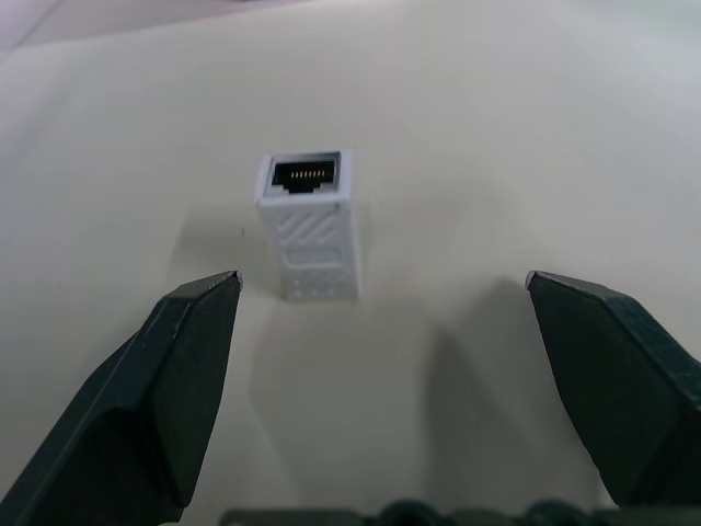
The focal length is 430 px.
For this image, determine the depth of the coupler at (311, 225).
0.095 metres
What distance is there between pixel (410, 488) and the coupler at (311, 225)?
0.056 metres
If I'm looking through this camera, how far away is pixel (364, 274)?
0.108 metres
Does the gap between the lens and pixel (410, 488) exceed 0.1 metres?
nope
